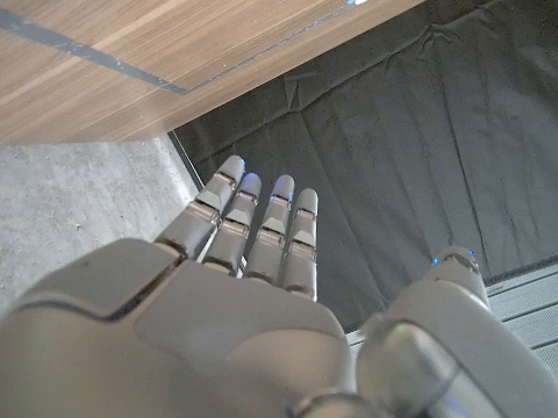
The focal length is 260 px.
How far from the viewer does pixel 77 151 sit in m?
0.499

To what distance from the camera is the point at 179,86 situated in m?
0.465

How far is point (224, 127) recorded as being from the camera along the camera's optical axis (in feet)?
2.619

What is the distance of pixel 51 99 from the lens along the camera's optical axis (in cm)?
31.4

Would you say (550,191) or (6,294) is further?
(550,191)

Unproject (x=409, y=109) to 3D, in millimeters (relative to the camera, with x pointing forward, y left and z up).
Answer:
(751, -375, 263)

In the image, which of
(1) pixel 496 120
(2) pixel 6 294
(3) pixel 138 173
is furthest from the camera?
(1) pixel 496 120

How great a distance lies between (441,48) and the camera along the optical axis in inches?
27.76

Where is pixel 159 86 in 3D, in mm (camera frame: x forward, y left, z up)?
(425, 193, 183)

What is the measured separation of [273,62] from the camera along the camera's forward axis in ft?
1.916

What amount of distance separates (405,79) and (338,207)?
382 mm

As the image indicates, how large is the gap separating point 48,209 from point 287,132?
58.7 centimetres

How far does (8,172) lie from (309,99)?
661mm

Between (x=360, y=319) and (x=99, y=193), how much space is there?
90.5 centimetres

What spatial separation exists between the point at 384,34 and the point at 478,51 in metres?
0.255

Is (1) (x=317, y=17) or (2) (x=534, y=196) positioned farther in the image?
(2) (x=534, y=196)

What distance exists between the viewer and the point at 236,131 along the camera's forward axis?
2.624ft

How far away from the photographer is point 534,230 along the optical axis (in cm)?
82.4

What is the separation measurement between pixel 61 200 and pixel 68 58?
25.8 cm

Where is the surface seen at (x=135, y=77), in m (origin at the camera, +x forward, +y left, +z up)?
(0.357, 0.195, 0.165)

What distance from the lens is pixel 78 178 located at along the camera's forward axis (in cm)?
47.7

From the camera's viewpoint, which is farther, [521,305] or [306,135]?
[521,305]

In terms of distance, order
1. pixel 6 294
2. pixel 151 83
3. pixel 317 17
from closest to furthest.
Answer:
pixel 6 294
pixel 151 83
pixel 317 17
